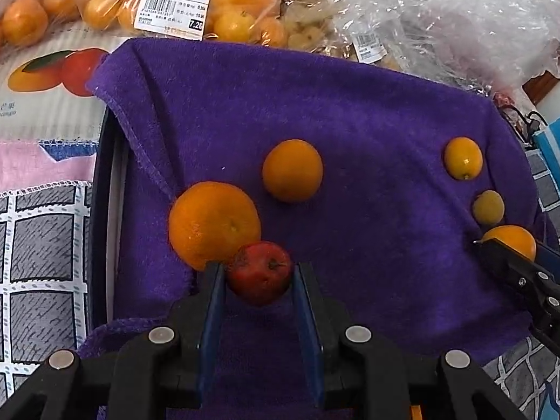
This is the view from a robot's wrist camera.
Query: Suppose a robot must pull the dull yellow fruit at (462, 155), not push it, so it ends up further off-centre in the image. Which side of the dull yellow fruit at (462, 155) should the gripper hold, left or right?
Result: right
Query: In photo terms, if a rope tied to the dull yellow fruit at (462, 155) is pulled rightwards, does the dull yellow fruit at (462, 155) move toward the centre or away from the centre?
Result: away from the centre
